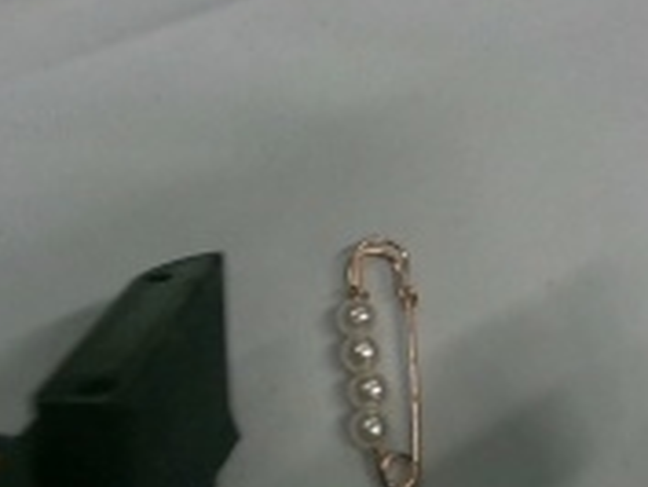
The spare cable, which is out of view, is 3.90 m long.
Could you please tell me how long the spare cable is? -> 3.90 m
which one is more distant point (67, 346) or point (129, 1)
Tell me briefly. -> Probably point (129, 1).
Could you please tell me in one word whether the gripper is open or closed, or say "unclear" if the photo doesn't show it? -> Unclear
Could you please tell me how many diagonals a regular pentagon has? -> Five diagonals
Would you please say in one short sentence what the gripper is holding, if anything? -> The gripper doesn't appear to be holding anything.
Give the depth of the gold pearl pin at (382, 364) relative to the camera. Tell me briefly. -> I'd estimate 11.6 cm.
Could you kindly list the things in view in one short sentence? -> There is a gold-coloured safety pin with four pearl-like beads and a dark angular piece on a pale surface.
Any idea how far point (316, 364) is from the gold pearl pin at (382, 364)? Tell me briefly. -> Roughly 1.0 cm in a straight line.
